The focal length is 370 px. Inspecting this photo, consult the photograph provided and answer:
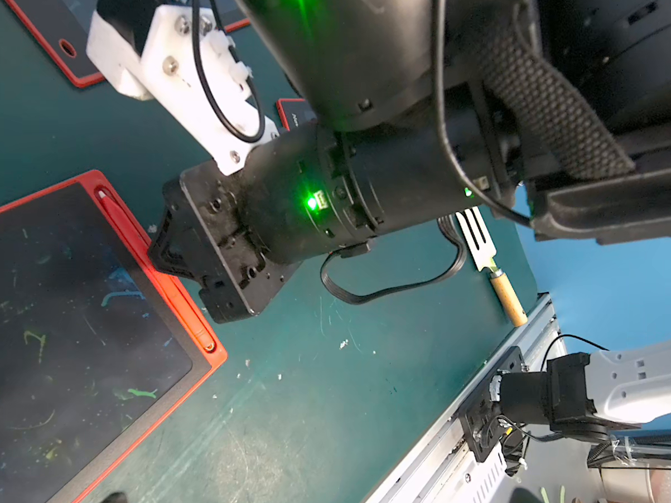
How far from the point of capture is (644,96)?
108 millimetres

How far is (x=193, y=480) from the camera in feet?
0.75

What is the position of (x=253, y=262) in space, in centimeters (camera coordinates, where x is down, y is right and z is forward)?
(0.6, -4.0, 17.8)

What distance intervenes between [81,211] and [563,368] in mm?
489

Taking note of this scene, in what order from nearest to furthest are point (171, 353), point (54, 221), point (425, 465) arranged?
point (54, 221)
point (171, 353)
point (425, 465)

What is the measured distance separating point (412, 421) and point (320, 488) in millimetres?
131

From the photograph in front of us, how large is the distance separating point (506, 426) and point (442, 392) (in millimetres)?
127

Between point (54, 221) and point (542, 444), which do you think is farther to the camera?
point (542, 444)

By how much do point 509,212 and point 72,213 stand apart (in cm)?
23.1

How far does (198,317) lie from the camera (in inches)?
9.90

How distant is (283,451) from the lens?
0.28m

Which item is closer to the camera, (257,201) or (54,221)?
(257,201)

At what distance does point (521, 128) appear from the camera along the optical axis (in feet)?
0.41

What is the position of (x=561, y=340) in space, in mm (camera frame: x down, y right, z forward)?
(155, 412, 696)

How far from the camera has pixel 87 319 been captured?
0.687 feet

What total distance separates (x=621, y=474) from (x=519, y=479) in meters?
0.34

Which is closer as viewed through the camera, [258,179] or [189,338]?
[258,179]

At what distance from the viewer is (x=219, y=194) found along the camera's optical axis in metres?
0.17

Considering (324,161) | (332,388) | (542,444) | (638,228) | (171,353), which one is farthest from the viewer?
(542,444)

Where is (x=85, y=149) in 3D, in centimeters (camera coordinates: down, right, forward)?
(-5.8, -15.6, 23.0)

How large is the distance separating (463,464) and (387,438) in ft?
0.43

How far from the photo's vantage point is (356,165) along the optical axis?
0.478 ft

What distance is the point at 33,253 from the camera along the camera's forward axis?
0.655ft
